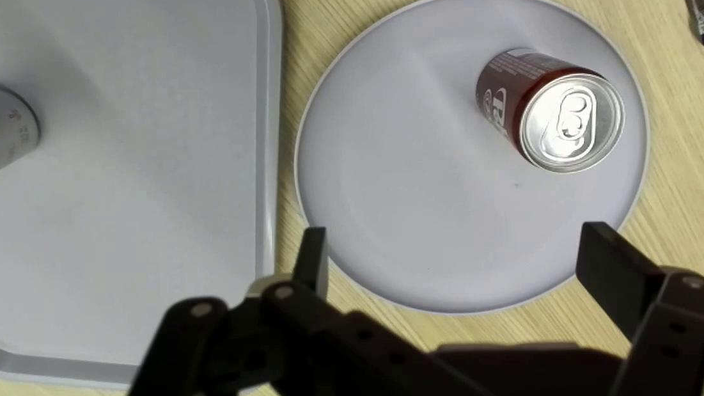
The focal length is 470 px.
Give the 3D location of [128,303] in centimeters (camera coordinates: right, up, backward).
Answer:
(-20.5, -9.7, -43.9)

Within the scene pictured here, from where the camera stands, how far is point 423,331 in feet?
1.45

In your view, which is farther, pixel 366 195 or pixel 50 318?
pixel 50 318

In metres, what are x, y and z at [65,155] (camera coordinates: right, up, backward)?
(-0.226, 0.034, -0.375)

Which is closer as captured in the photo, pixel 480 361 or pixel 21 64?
pixel 480 361

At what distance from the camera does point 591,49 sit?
0.32 m

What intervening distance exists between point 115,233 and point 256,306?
0.34 meters

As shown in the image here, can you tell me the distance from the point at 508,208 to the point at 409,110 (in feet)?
0.38

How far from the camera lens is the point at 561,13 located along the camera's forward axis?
0.30m

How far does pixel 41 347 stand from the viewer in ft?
1.54

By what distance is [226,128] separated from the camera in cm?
35.8

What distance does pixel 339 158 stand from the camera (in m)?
0.36

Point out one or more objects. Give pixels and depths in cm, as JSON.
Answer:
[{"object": "round grey plate", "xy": [393, 158], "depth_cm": 36.3}, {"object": "red soda can", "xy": [566, 119], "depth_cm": 23.8}]

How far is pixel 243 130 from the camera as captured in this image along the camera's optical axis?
358 millimetres

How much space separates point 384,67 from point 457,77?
5.3 centimetres

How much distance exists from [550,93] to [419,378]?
7.77 inches

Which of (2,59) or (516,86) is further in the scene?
(2,59)

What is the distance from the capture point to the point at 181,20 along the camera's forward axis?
326 mm
